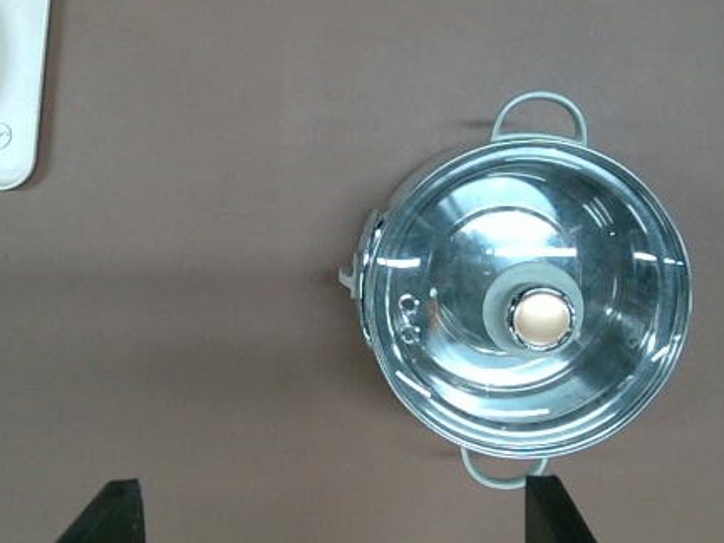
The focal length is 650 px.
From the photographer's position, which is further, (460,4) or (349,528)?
(349,528)

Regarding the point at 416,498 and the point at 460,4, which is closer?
the point at 460,4

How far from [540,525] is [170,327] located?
1.794ft

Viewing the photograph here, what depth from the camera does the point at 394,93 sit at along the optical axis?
593 mm

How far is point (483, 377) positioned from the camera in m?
0.563

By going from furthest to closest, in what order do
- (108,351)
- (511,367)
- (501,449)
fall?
(108,351), (511,367), (501,449)

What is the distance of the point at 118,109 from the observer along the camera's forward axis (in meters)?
0.609

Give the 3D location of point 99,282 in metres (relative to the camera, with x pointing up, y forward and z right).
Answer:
(-0.010, 0.633, -0.254)

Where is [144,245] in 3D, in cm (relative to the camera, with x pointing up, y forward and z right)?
(2.5, 62.5, -20.8)

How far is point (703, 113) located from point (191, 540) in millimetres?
643

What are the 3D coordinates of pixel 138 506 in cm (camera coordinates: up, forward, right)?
(-5.5, 15.5, -5.3)

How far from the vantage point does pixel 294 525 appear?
655 mm

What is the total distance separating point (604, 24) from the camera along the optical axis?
1.882ft

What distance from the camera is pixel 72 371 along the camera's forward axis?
2.120ft

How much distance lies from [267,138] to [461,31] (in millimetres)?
204

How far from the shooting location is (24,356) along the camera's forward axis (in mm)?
647

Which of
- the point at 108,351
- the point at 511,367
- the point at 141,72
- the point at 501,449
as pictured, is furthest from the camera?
the point at 108,351

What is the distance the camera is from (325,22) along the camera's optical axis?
58.7 cm

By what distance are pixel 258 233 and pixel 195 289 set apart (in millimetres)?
82

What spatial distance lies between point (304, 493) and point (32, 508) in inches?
10.94

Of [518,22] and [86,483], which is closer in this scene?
[518,22]

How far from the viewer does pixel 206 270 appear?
0.626m

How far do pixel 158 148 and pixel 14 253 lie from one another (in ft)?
0.581
